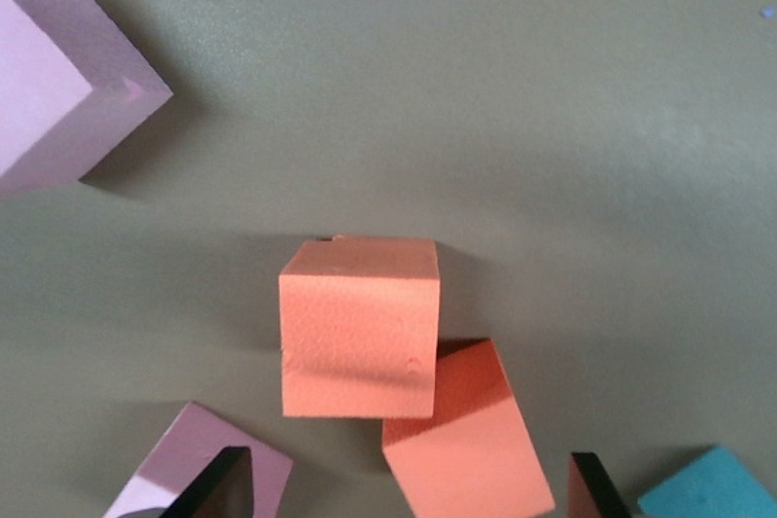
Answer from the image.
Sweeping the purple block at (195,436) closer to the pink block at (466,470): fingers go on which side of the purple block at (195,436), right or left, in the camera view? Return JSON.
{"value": "left"}
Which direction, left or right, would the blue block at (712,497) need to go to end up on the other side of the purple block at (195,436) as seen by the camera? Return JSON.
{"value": "left"}
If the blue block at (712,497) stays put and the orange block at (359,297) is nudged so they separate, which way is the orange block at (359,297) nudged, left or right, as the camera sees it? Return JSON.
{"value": "left"}
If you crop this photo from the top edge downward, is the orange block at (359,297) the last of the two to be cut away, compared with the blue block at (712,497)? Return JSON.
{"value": "no"}
